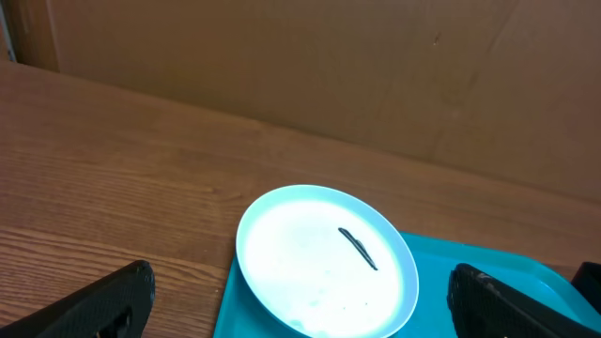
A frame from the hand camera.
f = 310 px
> Work out how far pixel (76, 105) is from the camera's viewpoint.
A) 1.374m
B) 0.474m
C) 0.279m
D) 0.807m
B
> Work out how far pixel (238, 161) is from the camera's viewpoint.
A) 0.456m
B) 0.894m
C) 0.639m
A
> Estimate depth: pixel (254, 223).
A) 0.486m
B) 0.313m
B
> Work out how far pixel (202, 111) is from pixel (336, 281).
A) 0.642m
B) 0.415m
B
> Checking: how far is pixel (202, 111) from my camera right now?
A) 0.298m
B) 1.100m
C) 0.155m
D) 0.573m
D
> Any idea how far pixel (76, 105) is from pixel (238, 161)?
A) 0.181m
B) 0.275m
B
> Could you tell me how far apart pixel (254, 223) and pixel (64, 231) really are?
A) 0.368m
B) 0.175m
C) 0.774m
B
> Depth to pixel (336, 281), please.
A) 0.063m
B) 0.651m
C) 0.299m
D) 0.138m
C
